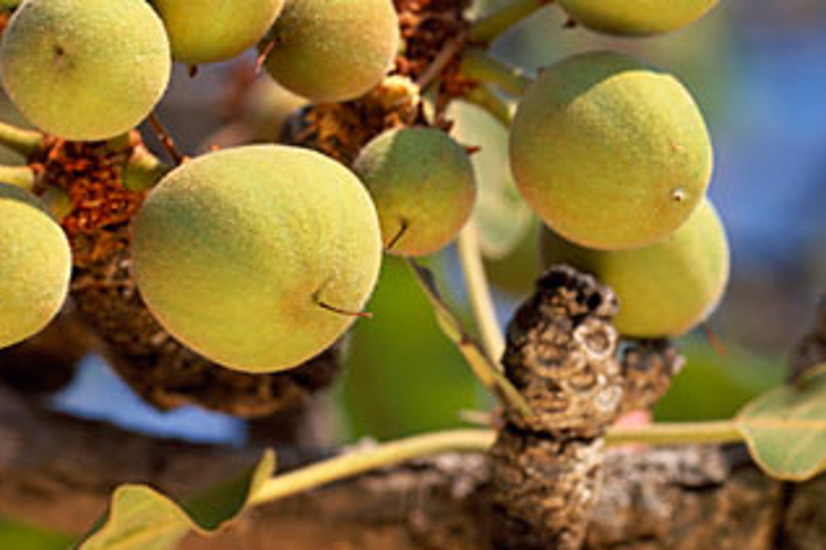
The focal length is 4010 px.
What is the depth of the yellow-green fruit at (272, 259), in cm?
53.5
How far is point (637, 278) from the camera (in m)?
0.60
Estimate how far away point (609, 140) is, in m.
0.56
